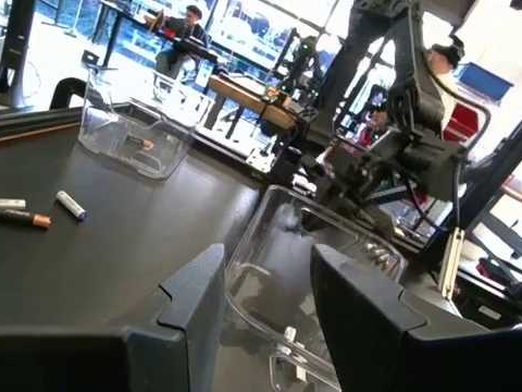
how far ahead of the gripper tips is the white battery at pixel column 63, row 197 along its axis
Measure in meters.
around 0.250 m
What lateral correction lines the TCP up with the dark copper-banded battery at pixel column 15, row 217 (meters)?
left by 0.212 m
how far forward along the gripper's axis is the dark copper-banded battery at pixel column 15, row 217 relative to the finger tips
Measure in meters.
around 0.199 m
How far must I translate sideways so my jaws align with the white battery at pixel column 63, row 197 (meters)?
left by 0.192 m
